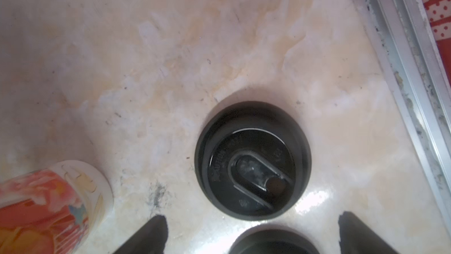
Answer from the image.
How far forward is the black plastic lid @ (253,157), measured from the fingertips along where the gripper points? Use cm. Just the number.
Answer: 4.9
